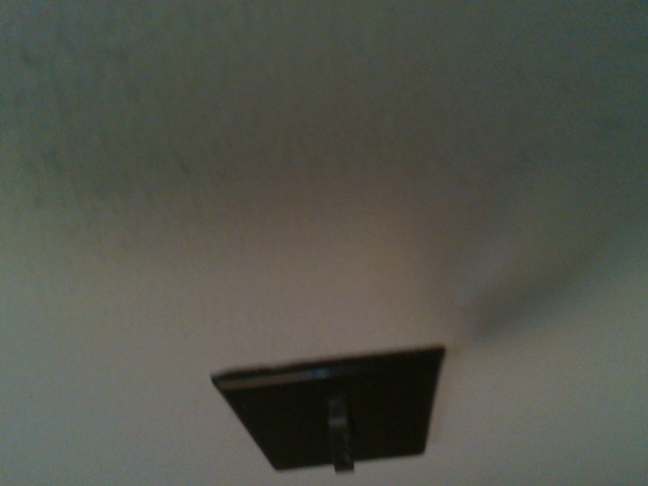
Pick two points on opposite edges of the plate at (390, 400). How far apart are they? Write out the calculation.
True span ≈ 6.5 cm
Edges: (245, 426), (433, 403)
Apparent span = √((433 − 245)² + (426 − 403)²) = 189 px
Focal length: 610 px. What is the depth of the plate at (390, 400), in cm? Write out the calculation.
Depth = focal length × true span / apparent span = 610 × 6.5 / 189 = 21.0 cm
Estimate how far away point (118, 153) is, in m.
0.116
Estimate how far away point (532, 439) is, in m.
0.257
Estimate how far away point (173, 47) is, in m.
0.100
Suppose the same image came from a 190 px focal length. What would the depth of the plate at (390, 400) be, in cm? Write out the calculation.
Depth = focal length × true span / apparent span = 190 × 6.5 / 189 = 6.5 cm
